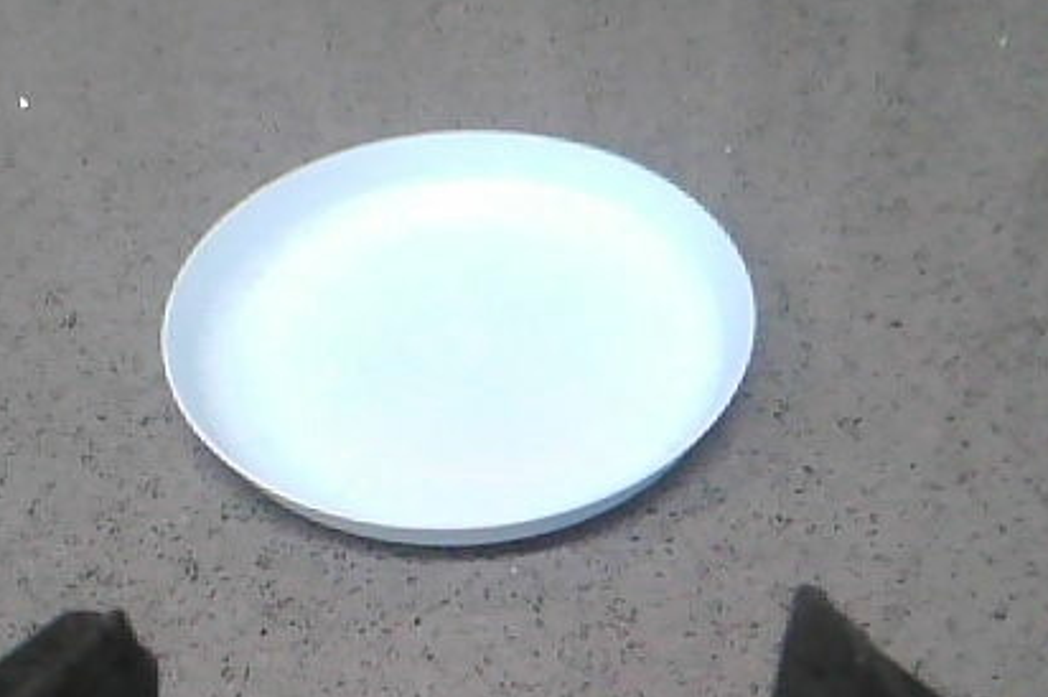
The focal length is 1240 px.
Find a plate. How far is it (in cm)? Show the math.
Position in the image: (454, 337)
Endpoints: (164, 339), (751, 339)
Apparent size = 751 - 164 = 587 px
Physical size ≈ 17.9 cm
Distance = focal length · physical size / apparent size = 1240 · 17.9 / 587 = 37.8 cm
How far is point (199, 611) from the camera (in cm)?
33.8
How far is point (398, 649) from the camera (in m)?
0.326
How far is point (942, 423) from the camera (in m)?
0.370
